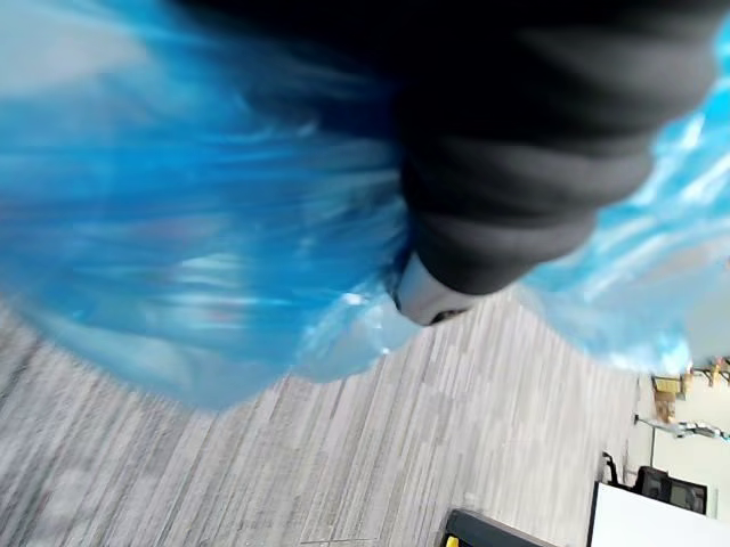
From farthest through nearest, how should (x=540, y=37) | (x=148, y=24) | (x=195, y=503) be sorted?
(x=195, y=503) → (x=148, y=24) → (x=540, y=37)

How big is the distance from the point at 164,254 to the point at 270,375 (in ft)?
0.154

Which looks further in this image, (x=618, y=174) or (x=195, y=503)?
(x=195, y=503)

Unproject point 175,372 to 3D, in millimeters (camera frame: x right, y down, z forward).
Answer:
(-57, 26, 98)

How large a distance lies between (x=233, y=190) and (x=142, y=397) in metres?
0.602

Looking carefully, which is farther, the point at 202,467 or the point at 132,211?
the point at 202,467

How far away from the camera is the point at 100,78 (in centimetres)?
6.8

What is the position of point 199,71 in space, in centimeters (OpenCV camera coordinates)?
(-3.6, -4.3, 7.0)

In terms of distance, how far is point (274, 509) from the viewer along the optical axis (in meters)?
0.725

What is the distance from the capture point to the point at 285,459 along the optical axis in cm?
74.4

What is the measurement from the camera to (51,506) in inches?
17.98

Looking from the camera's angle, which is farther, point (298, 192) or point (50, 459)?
point (50, 459)

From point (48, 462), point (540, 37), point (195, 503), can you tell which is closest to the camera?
point (540, 37)

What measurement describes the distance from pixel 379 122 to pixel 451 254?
0.033 m

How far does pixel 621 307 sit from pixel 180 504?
2.392ft

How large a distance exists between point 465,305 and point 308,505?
0.890m

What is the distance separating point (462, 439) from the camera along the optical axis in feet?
4.592

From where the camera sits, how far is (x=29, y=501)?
1.439 feet

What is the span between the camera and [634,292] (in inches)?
4.36

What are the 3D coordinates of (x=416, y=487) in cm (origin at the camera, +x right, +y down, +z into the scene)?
(13.7, 68.7, 114.6)

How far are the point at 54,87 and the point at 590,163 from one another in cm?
9.9

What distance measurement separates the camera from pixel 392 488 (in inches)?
41.09

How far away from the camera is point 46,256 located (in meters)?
0.076
